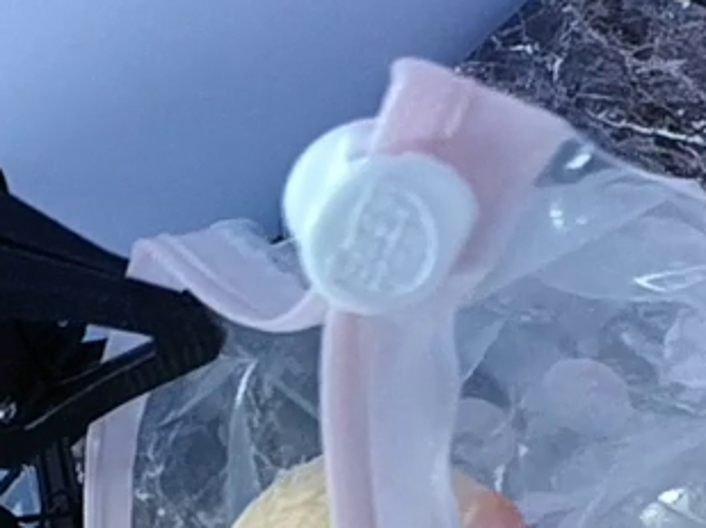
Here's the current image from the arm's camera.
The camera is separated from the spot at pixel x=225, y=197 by seventy-three centimetres.
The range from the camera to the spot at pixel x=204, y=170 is seventy-one centimetres.
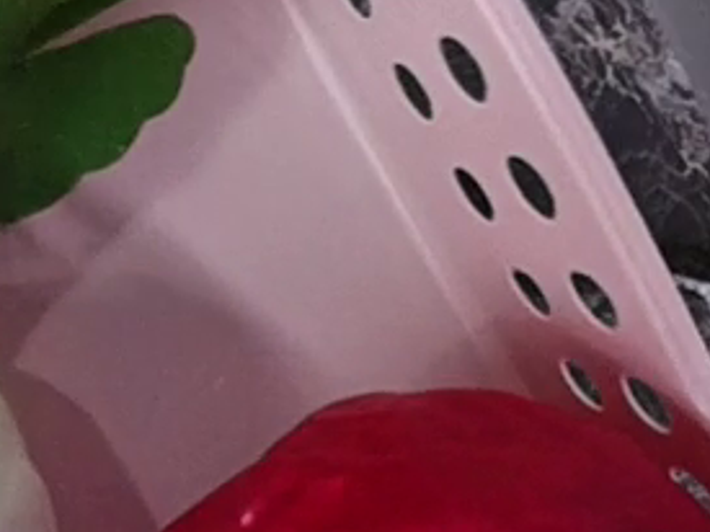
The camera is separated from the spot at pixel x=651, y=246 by eight centimetres.
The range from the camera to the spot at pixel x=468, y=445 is eight centimetres.
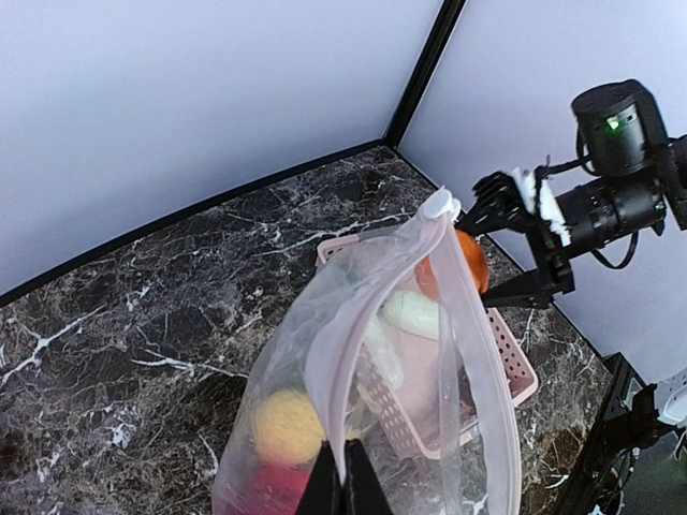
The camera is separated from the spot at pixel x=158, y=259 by forty-eight centimetres.
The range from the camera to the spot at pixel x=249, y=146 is fifty-eight centimetres.
